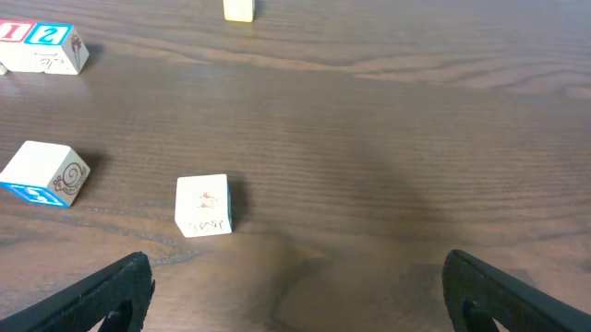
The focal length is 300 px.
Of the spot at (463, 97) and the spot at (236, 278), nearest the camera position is the spot at (236, 278).
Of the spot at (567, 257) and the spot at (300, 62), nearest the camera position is the spot at (567, 257).
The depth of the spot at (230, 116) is 25 centimeters.
